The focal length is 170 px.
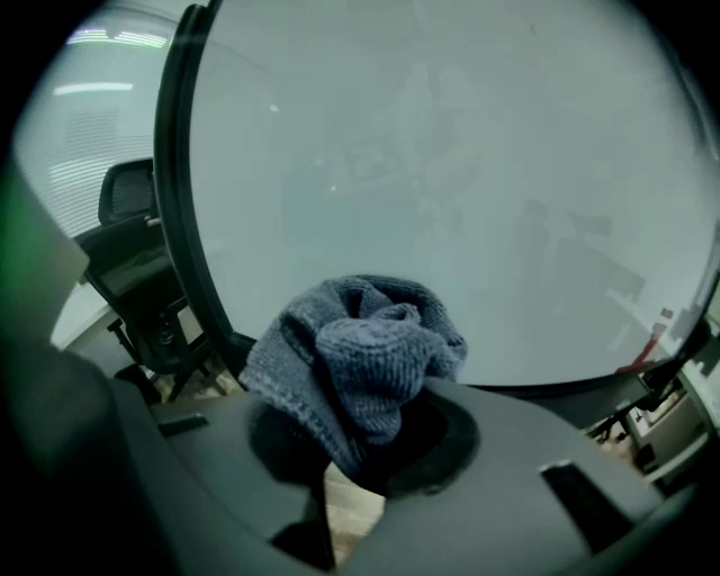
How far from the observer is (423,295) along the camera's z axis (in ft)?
0.297

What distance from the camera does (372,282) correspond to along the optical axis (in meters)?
0.089

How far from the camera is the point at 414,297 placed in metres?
0.091
